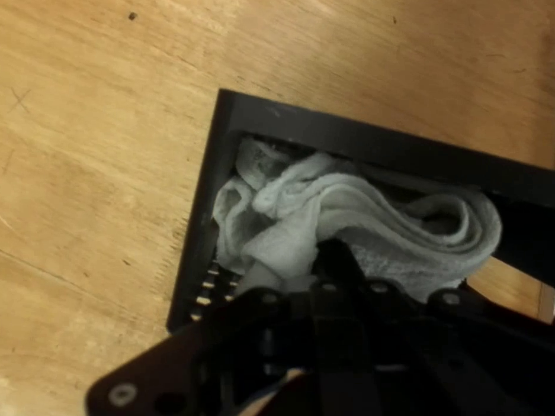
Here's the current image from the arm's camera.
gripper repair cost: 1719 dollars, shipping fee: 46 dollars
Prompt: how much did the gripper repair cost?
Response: the gripper repair cost 1719 dollars.

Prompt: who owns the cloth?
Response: i can't tell who owns it from the photo.

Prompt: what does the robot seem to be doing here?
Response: it looks like it's picking up a cloth from a container or putting it in.

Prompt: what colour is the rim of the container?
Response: black

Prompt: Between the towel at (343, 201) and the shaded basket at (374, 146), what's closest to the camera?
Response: the shaded basket

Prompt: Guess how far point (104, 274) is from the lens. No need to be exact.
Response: 27 cm

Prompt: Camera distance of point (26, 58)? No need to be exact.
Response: 25 cm

